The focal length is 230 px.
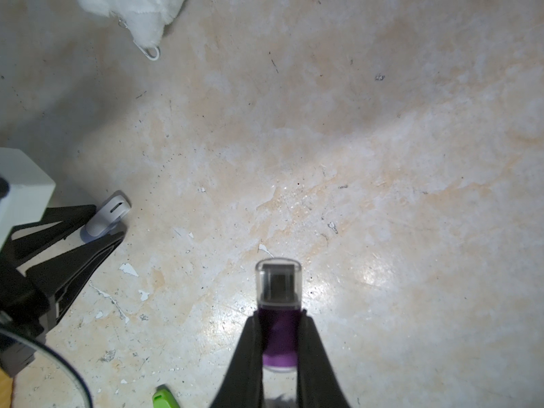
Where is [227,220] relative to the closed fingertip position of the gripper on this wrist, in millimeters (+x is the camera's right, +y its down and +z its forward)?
(-46, -36, 120)

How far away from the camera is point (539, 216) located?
0.603ft

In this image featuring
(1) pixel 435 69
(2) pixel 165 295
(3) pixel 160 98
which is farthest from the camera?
(2) pixel 165 295

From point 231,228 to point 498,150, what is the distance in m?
0.230

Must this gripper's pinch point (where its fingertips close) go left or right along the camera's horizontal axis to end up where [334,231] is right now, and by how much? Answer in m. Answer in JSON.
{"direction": "right", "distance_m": 0.050}

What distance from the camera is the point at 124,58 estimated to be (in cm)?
20.4

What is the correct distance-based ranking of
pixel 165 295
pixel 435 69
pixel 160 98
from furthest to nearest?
pixel 165 295 → pixel 160 98 → pixel 435 69

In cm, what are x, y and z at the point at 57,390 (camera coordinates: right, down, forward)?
(-25.1, 20.3, 27.1)

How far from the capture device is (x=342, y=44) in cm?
18.2

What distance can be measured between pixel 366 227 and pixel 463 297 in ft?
0.334

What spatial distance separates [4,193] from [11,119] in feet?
0.658

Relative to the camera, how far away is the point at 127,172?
0.722 feet

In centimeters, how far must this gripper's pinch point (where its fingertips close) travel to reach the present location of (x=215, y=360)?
18.7

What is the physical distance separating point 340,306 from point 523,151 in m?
0.189

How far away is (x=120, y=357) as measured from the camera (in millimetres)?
253

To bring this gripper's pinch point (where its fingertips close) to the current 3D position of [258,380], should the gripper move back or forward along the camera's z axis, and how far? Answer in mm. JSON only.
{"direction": "back", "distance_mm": 36}

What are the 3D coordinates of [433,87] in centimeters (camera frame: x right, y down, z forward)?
(12.8, -8.6, 17.9)

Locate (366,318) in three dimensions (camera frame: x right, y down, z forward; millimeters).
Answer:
(88, 99, 213)

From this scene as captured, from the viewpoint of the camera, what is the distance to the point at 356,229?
20.3cm

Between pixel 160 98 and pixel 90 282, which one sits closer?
pixel 160 98

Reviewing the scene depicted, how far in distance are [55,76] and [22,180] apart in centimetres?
17.0

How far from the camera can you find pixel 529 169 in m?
0.180

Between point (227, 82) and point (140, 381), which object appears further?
point (140, 381)

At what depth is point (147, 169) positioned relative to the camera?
8.55 inches

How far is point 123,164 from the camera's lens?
21.9 centimetres

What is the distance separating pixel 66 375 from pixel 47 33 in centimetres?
33.6

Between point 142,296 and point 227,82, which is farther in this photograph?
point 142,296
